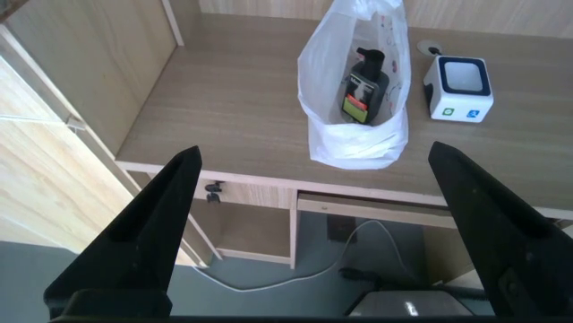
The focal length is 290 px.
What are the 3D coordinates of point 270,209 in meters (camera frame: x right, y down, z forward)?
(-0.047, 0.147, 1.074)

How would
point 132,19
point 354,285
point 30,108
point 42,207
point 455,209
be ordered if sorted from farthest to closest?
point 354,285
point 42,207
point 132,19
point 30,108
point 455,209

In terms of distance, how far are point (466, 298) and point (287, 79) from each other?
0.90m

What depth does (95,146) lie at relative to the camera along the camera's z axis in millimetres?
464

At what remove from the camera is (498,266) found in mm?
87

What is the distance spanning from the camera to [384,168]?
1.610 ft

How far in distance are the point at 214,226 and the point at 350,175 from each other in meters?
0.60

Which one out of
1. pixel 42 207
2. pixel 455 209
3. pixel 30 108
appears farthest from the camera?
pixel 42 207

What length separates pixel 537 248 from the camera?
75 mm

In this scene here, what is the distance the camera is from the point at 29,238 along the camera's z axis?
1.02 metres

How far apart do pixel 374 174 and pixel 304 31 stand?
0.41 metres

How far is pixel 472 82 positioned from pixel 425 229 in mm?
742

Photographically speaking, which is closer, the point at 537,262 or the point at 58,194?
the point at 537,262

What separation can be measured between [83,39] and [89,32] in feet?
0.05

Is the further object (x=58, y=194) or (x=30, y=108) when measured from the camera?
(x=58, y=194)

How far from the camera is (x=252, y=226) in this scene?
1040mm

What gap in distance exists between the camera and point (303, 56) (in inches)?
19.85

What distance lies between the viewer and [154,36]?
0.58m

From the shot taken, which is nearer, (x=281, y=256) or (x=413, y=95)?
(x=413, y=95)

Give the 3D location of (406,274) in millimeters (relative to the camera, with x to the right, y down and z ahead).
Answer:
(427, 369, 1049)

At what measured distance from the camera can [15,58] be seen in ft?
1.08

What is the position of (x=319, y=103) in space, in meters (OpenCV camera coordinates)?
(0.057, -0.105, 0.488)

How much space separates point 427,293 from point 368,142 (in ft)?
2.14
